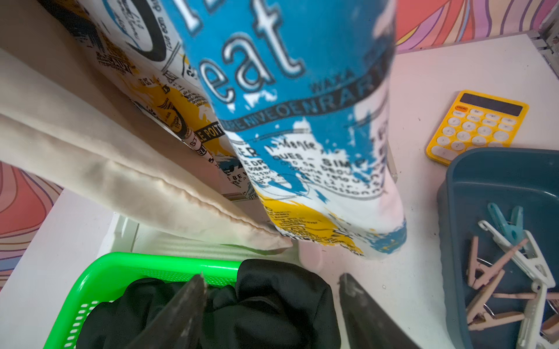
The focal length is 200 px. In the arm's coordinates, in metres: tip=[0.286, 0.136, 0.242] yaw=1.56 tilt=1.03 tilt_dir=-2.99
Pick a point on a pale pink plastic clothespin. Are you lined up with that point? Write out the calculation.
Pale pink plastic clothespin: at (490, 270)
Spot straight below the gripper: (302, 294)
Offset right in the image: about 0.213 m
Offset up in the image: about 0.025 m
Image right, in the arm's axes = (cos(yaw), sin(yaw)) = (cos(1.56), sin(1.56)) = (0.011, 1.000)
Image up, in the arm's axes = (-sin(yaw), cos(yaw)) = (-1.000, 0.011)
Move = offset right * image right + offset up * image up = 0.213 * (0.011, 1.000) + 0.025 * (-1.000, 0.011) = (-0.023, 0.213) m
Target = tip + move = (0.286, 0.136) + (-0.023, 0.213) = (0.263, 0.349) m
Length of the move = sqrt((-0.023)^2 + 0.213^2) = 0.214 m
Lined up (within 0.02 m)? 0.214 >= 0.02, so no
